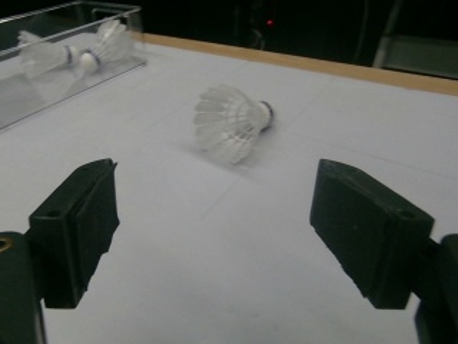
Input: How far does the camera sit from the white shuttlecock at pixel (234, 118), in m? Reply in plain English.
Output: The camera sees the white shuttlecock at pixel (234, 118) at a depth of 0.261 metres.
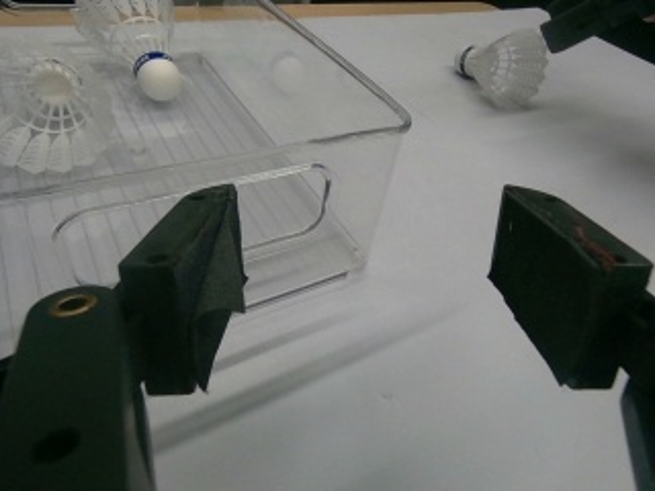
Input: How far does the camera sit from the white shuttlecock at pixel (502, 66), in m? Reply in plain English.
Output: The camera sees the white shuttlecock at pixel (502, 66) at a depth of 0.369 metres.
